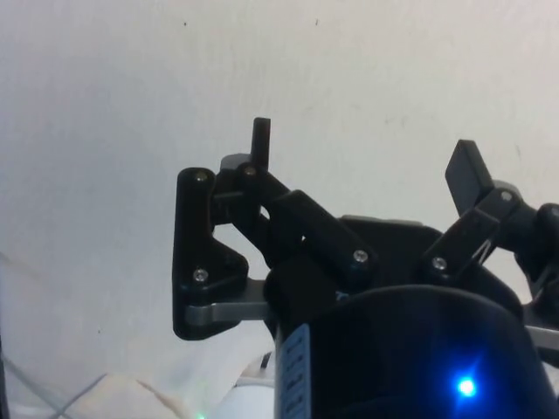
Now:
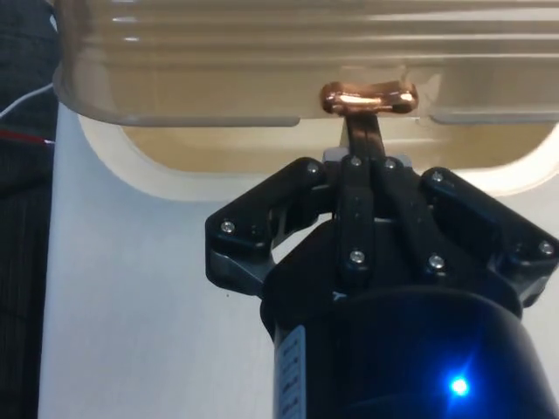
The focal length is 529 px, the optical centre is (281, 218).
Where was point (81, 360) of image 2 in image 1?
[24, 96]
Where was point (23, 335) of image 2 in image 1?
out of view
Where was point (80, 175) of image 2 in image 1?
out of view
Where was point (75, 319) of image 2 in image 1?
[10, 47]
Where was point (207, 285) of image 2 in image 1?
[160, 11]
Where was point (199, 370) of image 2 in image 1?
[156, 112]
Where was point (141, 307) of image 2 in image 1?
[86, 36]
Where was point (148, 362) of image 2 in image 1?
[99, 101]
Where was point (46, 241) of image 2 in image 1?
out of view
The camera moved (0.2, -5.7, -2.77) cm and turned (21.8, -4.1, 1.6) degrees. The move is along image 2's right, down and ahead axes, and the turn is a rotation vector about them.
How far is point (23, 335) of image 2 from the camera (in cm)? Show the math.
In image 1: out of view, so can't triangulate
Depth by eye ≈ 135.0 cm
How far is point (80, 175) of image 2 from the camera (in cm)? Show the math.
In image 1: out of view, so can't triangulate
Depth by eye ≈ 51.0 cm
